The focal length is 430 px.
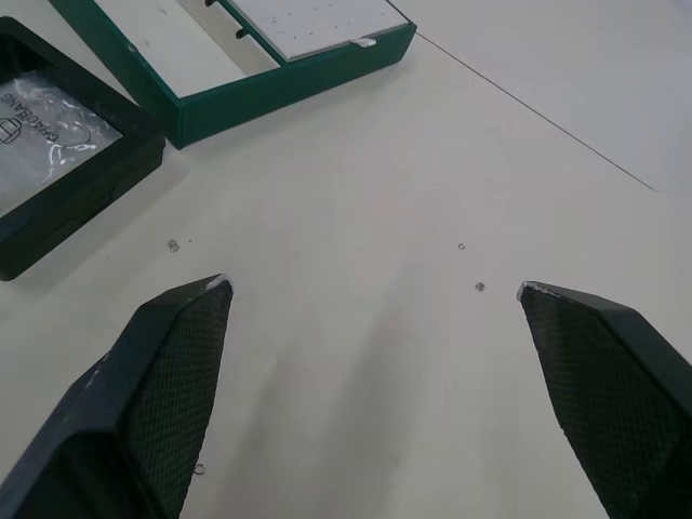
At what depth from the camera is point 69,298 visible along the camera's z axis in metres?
0.132

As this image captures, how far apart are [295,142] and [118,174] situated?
0.082 meters

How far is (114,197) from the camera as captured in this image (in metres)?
0.149

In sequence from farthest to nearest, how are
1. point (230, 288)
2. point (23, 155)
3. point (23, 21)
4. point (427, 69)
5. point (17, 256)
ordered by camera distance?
point (427, 69)
point (23, 21)
point (23, 155)
point (17, 256)
point (230, 288)

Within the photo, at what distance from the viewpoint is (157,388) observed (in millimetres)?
62

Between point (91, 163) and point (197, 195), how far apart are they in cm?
3.9

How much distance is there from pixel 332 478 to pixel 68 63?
0.169 metres

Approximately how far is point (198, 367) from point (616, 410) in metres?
0.073

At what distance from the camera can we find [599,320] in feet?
0.240

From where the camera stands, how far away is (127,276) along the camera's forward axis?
0.142 metres

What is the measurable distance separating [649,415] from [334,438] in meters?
0.097

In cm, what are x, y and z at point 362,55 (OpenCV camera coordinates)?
(0.9, -10.7, 22.1)

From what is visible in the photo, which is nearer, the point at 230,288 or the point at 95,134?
the point at 230,288

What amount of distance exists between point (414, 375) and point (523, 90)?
0.784 ft

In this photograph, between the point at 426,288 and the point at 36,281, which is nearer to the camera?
the point at 36,281

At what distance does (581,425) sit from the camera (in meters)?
0.078

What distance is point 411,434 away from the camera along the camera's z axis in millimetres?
148

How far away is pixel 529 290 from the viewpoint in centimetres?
9.9

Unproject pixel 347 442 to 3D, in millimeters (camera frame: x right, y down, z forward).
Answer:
(1, 61, 140)

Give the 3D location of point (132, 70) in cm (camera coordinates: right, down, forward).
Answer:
(-8.3, -7.3, 16.4)

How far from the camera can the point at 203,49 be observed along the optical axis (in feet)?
0.649

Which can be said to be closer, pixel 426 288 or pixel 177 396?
pixel 177 396

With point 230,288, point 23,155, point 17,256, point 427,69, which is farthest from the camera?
point 427,69
